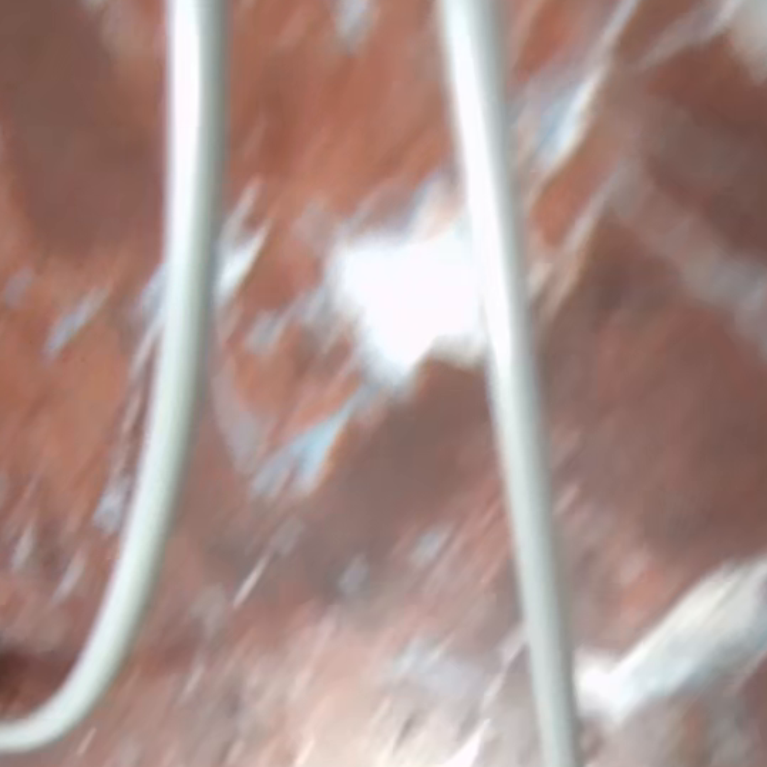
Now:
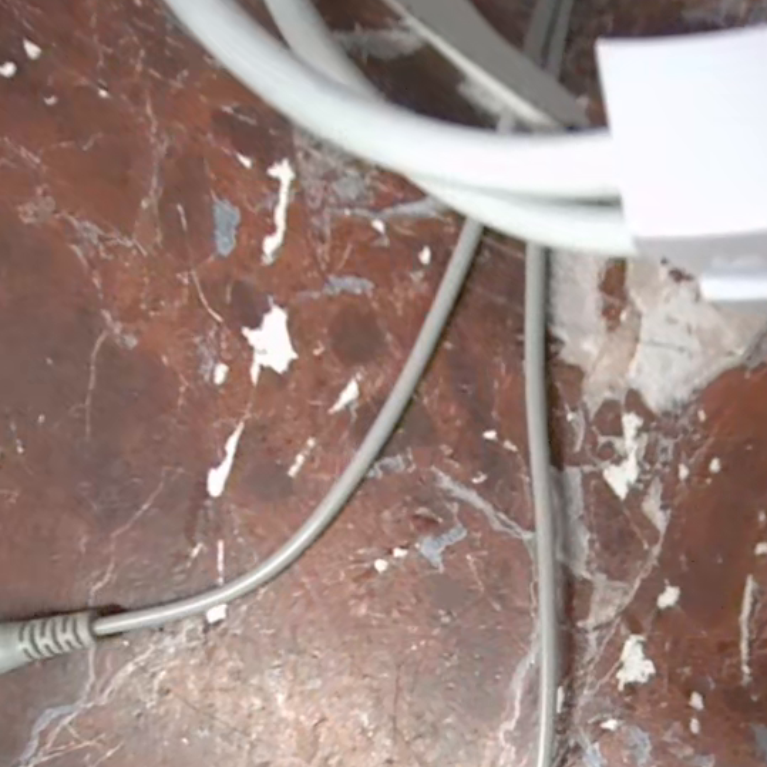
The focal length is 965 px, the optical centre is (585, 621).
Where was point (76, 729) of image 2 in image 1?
out of view
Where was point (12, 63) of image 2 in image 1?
out of view
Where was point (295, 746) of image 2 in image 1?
out of view
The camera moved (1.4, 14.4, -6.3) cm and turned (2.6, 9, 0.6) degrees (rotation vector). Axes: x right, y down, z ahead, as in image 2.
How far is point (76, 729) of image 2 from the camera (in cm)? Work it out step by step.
Same point in image 1: out of view, so can't triangulate
Estimated depth ≈ 18.8 cm
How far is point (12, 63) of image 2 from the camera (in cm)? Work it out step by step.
Same point in image 1: out of view, so can't triangulate
Estimated depth ≈ 17.3 cm
